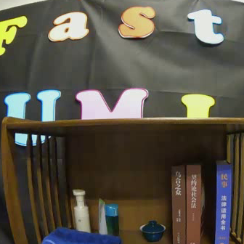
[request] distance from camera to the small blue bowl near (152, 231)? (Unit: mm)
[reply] 601 mm
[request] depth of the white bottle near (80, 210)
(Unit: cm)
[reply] 62.9 cm
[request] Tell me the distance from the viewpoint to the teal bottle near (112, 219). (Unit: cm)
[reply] 61.1 cm
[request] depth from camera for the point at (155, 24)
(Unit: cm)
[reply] 120.6 cm
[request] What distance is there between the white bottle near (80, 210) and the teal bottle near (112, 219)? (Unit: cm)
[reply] 9.4 cm
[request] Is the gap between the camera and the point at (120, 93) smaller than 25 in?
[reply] no
